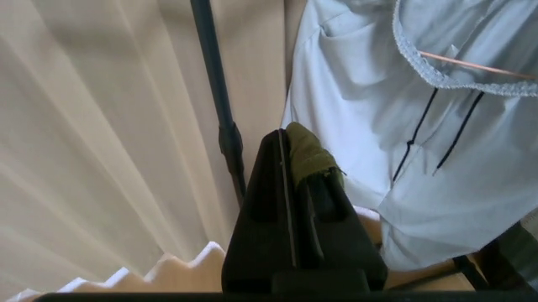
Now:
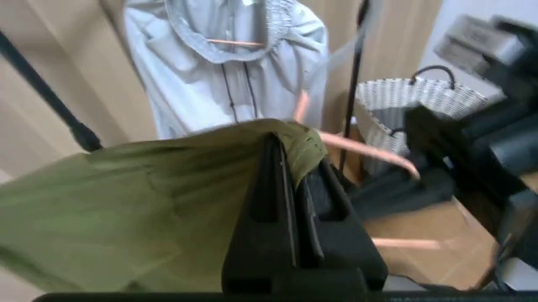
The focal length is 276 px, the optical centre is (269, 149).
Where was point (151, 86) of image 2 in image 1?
[301, 92]
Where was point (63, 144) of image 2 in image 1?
[179, 129]
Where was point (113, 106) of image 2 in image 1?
[241, 102]
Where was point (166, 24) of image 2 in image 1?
[365, 22]
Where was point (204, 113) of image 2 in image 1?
[353, 140]
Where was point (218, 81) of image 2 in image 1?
[401, 109]
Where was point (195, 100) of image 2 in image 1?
[347, 121]
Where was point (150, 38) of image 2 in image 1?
[330, 35]
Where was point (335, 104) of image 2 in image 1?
hidden
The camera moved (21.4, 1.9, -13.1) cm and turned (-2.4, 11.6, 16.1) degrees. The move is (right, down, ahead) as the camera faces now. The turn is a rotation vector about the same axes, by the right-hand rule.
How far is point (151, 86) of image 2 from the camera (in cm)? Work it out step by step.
In image 1: (301, 92)
Lens distortion: small
Without the rotation = (301, 92) rotated by (2.4, -11.6, -16.1) degrees = (227, 81)
Disparity in x = 227 - 151 = 76 px
Pixels from centre = 227 - 269 = -42 px
Depth = (focal length * move right - pixels from centre * move ahead) / disparity = (276 * 21.4 - (-42) * (-13.1)) / 76 = (5906.4 - 550.2) / 76 = 5356.2 / 76 = 70.5 cm
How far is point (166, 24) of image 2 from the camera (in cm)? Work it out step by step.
In image 1: (365, 22)
Lens distortion: small
Without the rotation = (365, 22) rotated by (2.4, -11.6, -16.1) degrees = (269, -1)
Disparity in x = 269 - 166 = 103 px
Pixels from centre = 269 - 269 = 0 px
Depth = (focal length * move right - pixels from centre * move ahead) / disparity = (276 * 21.4 - 0 * (-13.1)) / 103 = (5906.4 - 0) / 103 = 5906.4 / 103 = 57.3 cm
